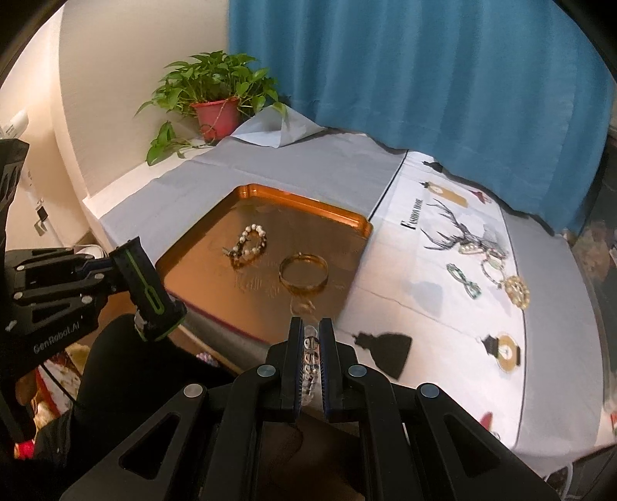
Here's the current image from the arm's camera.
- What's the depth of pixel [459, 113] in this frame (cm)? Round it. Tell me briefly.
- The camera is separated from pixel [459, 113] by 45 centimetres.
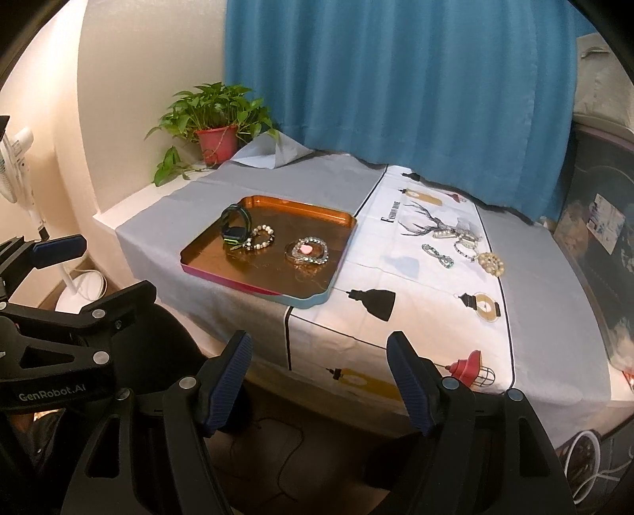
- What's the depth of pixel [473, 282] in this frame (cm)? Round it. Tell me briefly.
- The camera is separated from pixel [473, 282] by 37 centimetres.
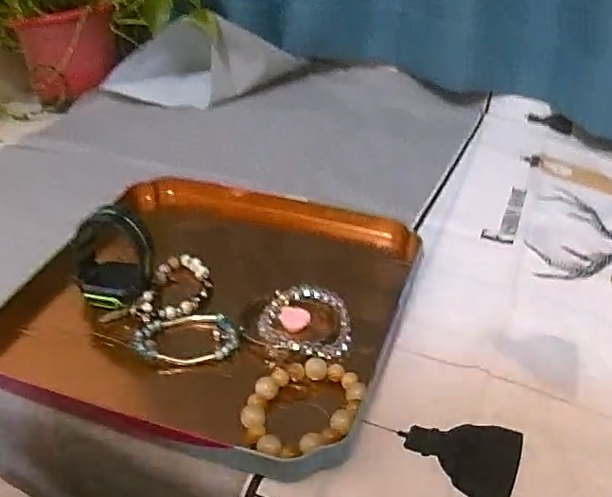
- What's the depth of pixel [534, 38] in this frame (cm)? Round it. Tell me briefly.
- The camera is separated from pixel [534, 38] by 73 centimetres.
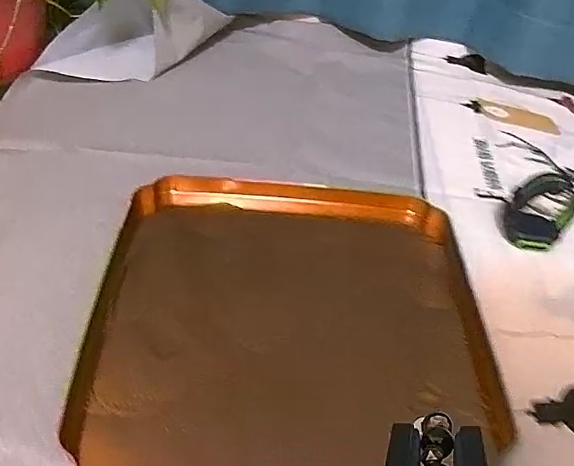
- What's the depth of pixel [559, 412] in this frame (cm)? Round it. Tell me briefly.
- The camera is separated from pixel [559, 412] by 28 centimetres.
